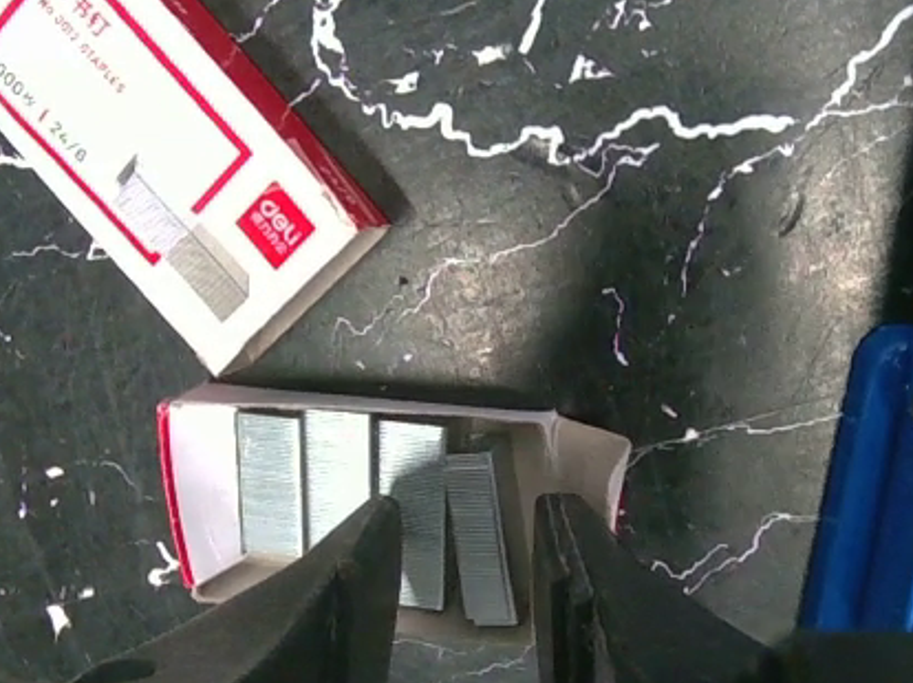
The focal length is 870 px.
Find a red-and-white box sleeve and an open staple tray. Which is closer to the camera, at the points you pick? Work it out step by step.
Red-and-white box sleeve: at (162, 139), depth ≈ 13.5 cm
Open staple tray: at (228, 503), depth ≈ 16.0 cm
Compare the depths: 13.5 < 16.0
Closer: red-and-white box sleeve
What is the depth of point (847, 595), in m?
0.139
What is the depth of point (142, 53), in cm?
13.2
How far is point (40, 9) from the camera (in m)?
0.132
